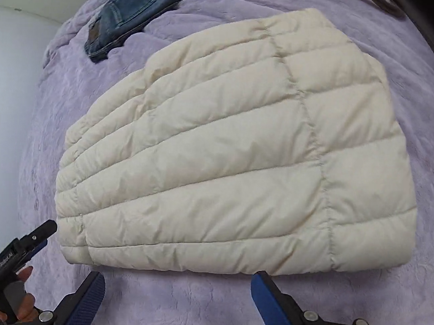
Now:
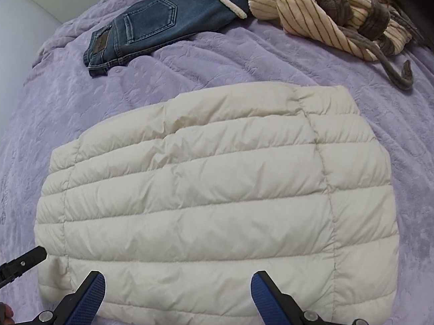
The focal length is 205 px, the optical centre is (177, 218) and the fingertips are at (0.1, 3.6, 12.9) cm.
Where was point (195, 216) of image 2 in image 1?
[167, 146]
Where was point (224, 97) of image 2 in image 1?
[189, 43]
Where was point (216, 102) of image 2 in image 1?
[182, 50]
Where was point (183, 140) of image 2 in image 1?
[156, 88]
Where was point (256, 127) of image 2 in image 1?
[218, 58]
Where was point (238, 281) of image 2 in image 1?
[211, 199]
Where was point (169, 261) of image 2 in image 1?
[151, 194]
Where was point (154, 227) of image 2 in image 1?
[136, 164]
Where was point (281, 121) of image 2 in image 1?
[242, 47]
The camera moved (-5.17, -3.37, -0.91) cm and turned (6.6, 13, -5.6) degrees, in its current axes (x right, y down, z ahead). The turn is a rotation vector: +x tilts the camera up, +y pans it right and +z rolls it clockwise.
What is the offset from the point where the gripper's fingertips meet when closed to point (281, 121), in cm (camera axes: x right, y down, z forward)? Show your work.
In image 1: (242, 47)
Lens distortion: too large to triangulate
Estimated depth ≈ 17.4 cm
Right of the camera ≈ 10.7 cm
Down from the camera ≈ -10.1 cm
From the fingertips = (right, down, depth) − fingertips = (10.7, -10.1, 17.4) − (0.1, 3.6, 12.9) = (10.6, -13.7, 4.5) cm
Would closing now pinch that exact spot? no
